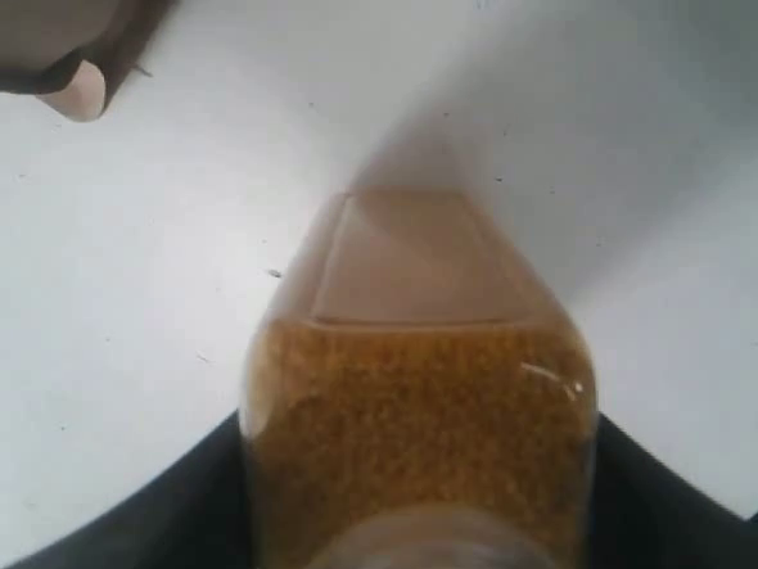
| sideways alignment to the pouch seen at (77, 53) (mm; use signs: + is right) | -87 |
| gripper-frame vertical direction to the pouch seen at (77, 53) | up |
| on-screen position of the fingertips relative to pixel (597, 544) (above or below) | above |
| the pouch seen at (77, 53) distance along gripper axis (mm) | 74 |
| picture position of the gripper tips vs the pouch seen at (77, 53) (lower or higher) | lower |
